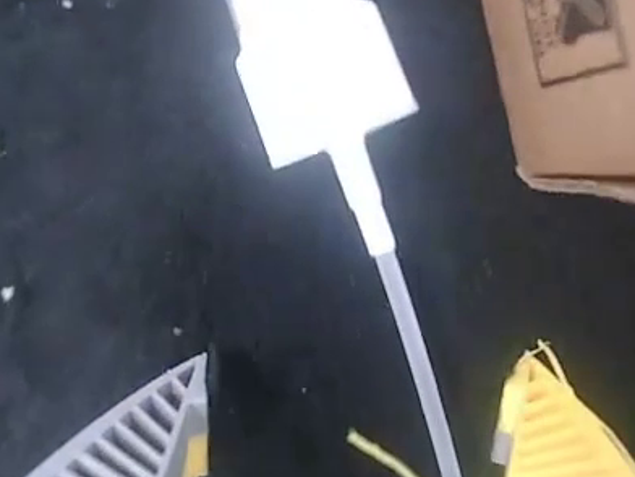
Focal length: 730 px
Not the pixel distance, the real one: how far is the spot at (243,85) from the spot at (18,325)?
A: 2 cm
B: 3 cm
C: 6 cm
Answer: C
camera to the spot at (222,163) distance pls
A: 1 cm
B: 3 cm
C: 6 cm
D: 13 cm
Answer: D
depth from camera for the spot at (587,464)
A: 10 cm
B: 7 cm
Answer: A
Where along the depth axis is the spot at (243,85), counting from the camera?
A: 13 cm
B: 36 cm
C: 21 cm
Answer: A
Please estimate how far the spot at (399,414) lies from the spot at (587,464).
A: 2 cm
B: 4 cm
Answer: B
What is the distance between the camera and the spot at (18,325)?
A: 48 cm
B: 24 cm
C: 97 cm
D: 12 cm
Answer: D
I want to know how far the spot at (206,158) is from the camera.
A: 6 cm
B: 12 cm
C: 57 cm
D: 27 cm
Answer: B
Estimate the distance from the camera to the spot at (399,414).
A: 13 cm
B: 23 cm
C: 40 cm
Answer: A
